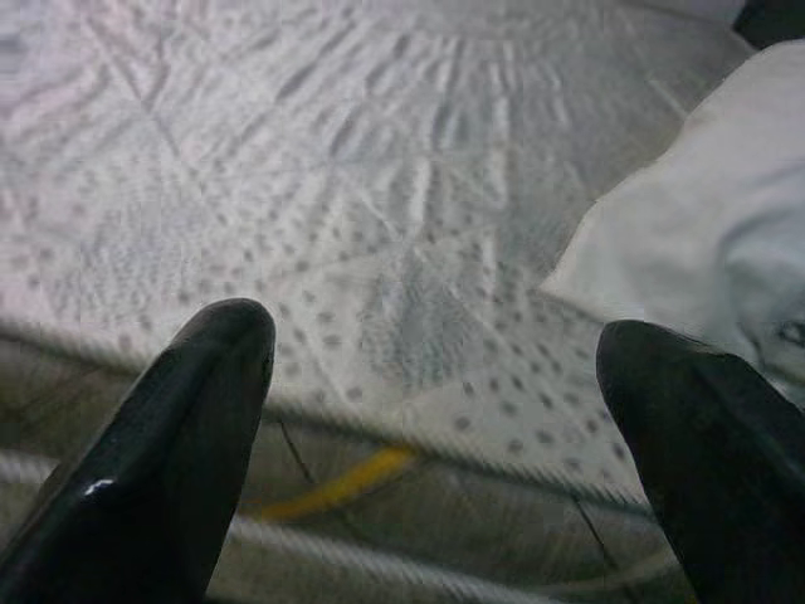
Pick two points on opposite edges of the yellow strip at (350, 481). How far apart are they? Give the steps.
Actual size ≈ 7.8 cm
Edges: (272, 520), (415, 450)
Apparent size = √((415 − 272)² + (520 − 450)²) = 159 px
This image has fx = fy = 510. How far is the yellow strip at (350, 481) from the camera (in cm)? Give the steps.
Depth = focal length × actual size ÷ apparent size = 510 × 7.8 ÷ 159 = 25.0 cm
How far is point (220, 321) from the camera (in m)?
0.085
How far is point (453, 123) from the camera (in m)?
0.487
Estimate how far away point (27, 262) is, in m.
0.253
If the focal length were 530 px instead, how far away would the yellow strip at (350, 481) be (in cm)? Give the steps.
Depth = focal length × actual size ÷ apparent size = 530 × 7.8 ÷ 159 = 26.0 cm
